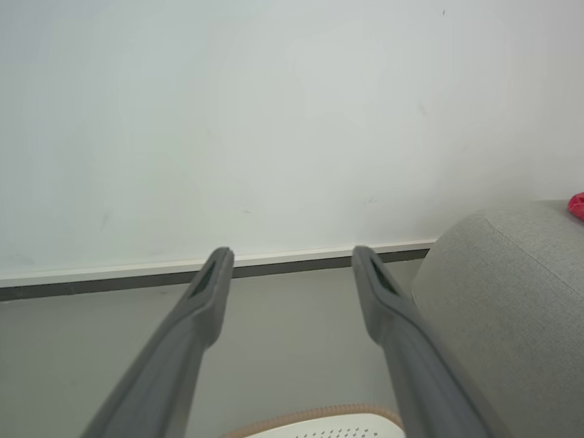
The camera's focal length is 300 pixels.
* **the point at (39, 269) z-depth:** 604 millimeters
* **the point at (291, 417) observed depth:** 371 millimeters
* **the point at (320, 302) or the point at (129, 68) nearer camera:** the point at (129, 68)
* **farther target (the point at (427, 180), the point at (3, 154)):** the point at (427, 180)
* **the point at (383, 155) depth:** 680 millimeters
